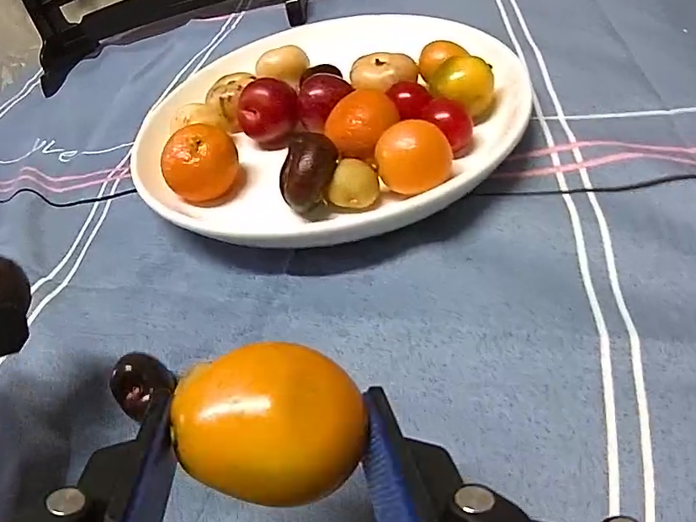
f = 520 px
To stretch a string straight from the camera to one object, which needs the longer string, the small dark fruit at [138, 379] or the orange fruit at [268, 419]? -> the small dark fruit
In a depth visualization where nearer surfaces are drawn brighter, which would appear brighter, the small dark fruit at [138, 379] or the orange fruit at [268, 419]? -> the orange fruit
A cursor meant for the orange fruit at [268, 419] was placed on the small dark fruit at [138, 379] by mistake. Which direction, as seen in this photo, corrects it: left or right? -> right
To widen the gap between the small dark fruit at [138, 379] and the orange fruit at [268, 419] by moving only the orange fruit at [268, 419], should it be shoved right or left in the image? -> right
